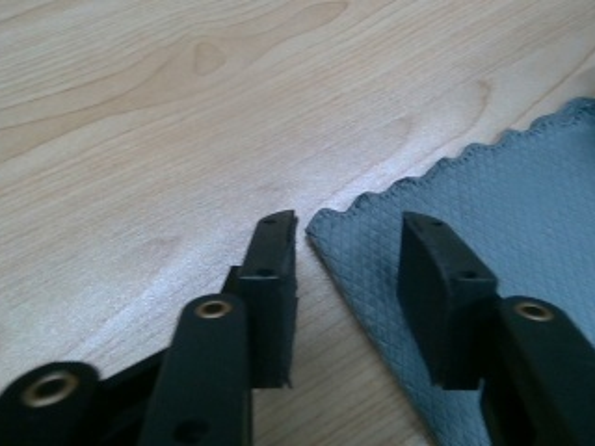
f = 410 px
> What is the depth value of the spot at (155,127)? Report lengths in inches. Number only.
5.2
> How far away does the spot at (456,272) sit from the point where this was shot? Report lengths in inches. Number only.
2.7
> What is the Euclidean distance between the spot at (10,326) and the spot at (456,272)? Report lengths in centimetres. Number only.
11.2
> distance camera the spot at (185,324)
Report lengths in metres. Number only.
0.066
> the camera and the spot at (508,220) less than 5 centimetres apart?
no
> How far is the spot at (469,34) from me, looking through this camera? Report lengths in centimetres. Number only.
14.9
